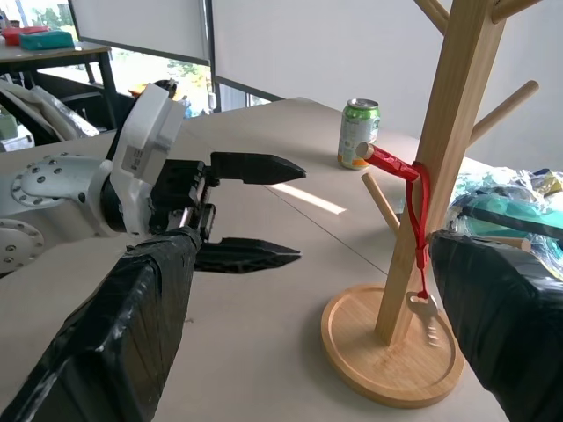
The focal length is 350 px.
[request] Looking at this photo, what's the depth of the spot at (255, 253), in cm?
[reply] 22.3 centimetres
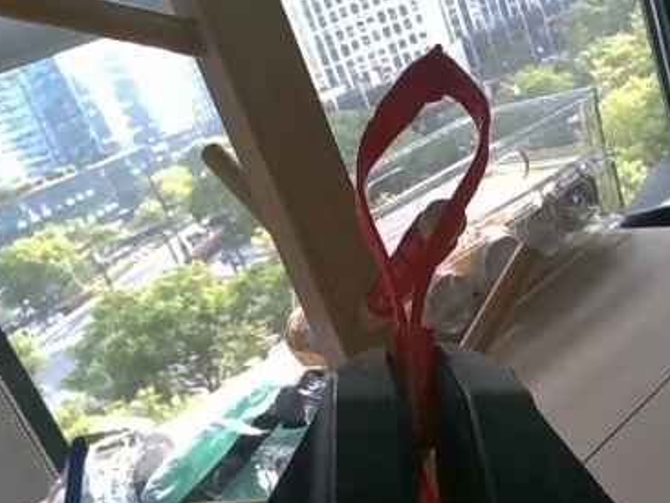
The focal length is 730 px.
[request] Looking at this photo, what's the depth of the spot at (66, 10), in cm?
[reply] 16.3 centimetres
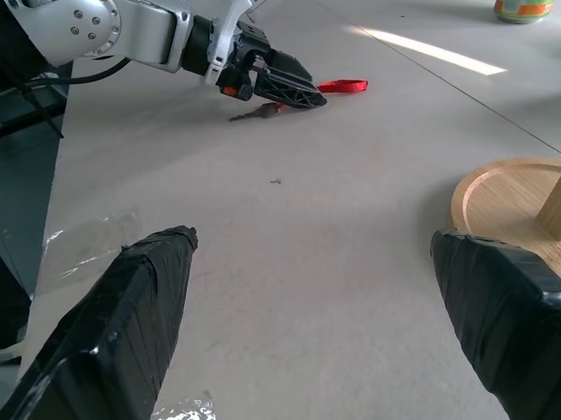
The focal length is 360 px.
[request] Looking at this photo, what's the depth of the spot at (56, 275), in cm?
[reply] 24.3 centimetres
